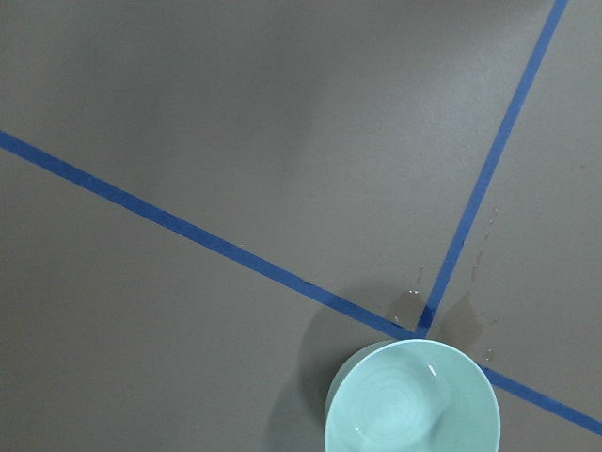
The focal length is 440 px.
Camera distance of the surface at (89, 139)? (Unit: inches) 11.6
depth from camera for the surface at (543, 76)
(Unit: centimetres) 35.0
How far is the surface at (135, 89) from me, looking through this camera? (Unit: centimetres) 30.1
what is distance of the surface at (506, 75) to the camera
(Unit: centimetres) 34.5
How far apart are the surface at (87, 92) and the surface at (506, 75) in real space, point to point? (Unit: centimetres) 31.3
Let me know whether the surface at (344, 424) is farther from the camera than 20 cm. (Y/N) Y.
